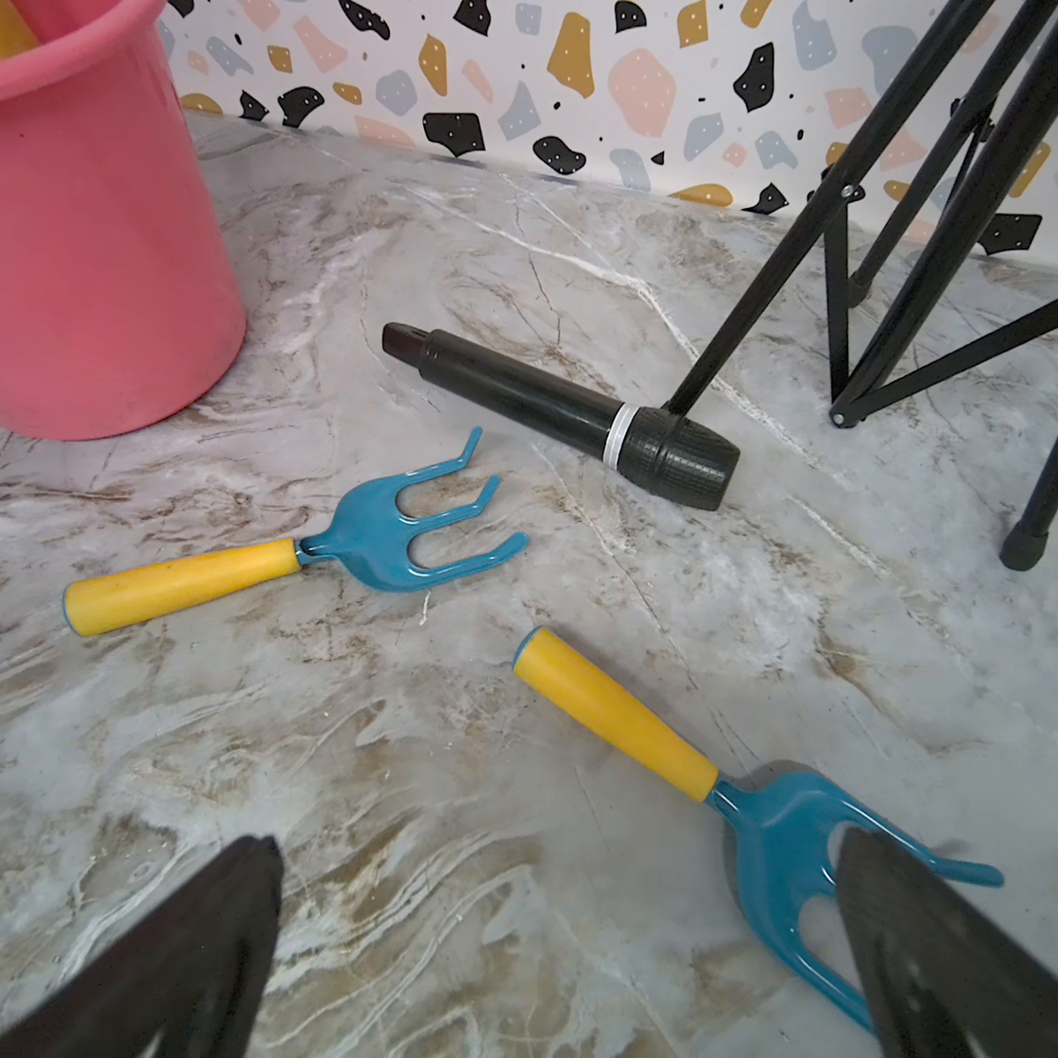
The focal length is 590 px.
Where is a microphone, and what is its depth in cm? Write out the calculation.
Pixel: (557, 412)
Edge pixels: (381, 345), (730, 479)
Span in the image = sqrt((730 - 381)^2 + (479 - 345)^2) = 374 px
Real span ≈ 23.4 cm
Depth = focal length * real span / span in the image = 590 * 23.4 / 374 = 36.9 cm
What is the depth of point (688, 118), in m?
0.504
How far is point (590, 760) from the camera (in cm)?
27.4
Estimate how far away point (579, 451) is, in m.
0.357
